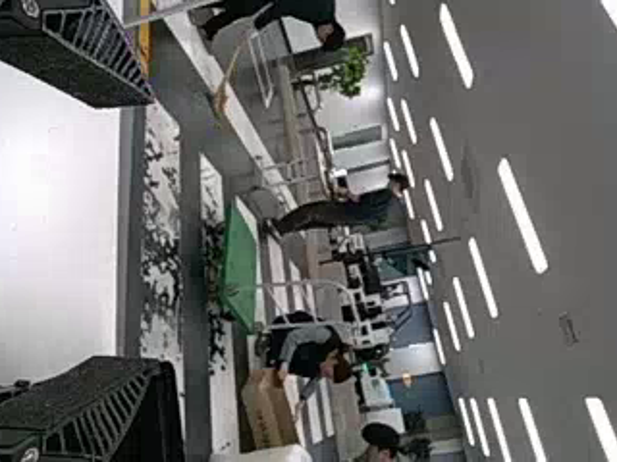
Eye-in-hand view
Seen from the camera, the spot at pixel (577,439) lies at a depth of 416.8 centimeters.
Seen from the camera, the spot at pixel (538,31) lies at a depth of 331.0 centimeters.
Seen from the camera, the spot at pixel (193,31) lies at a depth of 366.0 centimeters.
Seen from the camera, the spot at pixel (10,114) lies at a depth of 48.8 centimeters.
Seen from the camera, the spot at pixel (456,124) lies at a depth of 623.1 centimeters.
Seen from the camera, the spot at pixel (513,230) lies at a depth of 480.1 centimeters.
